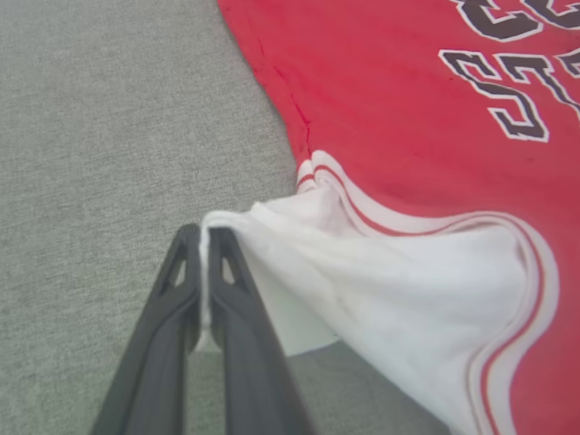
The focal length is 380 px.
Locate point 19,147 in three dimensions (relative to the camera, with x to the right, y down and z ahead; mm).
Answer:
(-138, -36, 172)

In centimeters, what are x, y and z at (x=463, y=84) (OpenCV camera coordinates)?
(9.1, -7.0, 21.3)

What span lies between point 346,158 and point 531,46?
146 millimetres

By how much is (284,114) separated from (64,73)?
136mm

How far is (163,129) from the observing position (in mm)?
184

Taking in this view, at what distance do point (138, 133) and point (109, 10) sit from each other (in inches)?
5.16

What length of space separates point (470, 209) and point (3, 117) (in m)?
0.238

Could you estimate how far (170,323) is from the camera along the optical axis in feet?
0.228

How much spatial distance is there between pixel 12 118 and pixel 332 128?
0.172 meters

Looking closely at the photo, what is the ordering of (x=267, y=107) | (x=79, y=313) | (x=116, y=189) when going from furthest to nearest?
(x=267, y=107) > (x=116, y=189) > (x=79, y=313)

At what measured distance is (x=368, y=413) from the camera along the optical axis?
139 mm

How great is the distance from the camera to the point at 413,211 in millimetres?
168

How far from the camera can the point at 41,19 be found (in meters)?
0.238

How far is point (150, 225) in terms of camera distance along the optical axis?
0.514 feet

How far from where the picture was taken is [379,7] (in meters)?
0.249

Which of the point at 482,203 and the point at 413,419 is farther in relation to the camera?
the point at 482,203

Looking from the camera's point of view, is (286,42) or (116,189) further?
(286,42)

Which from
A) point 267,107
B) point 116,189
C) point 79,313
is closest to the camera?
point 79,313

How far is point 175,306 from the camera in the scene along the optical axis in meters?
0.073

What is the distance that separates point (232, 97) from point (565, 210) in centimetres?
16.0

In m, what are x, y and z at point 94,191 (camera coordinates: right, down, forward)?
(-0.090, -0.012, 0.162)

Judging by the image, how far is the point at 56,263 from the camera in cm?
14.4
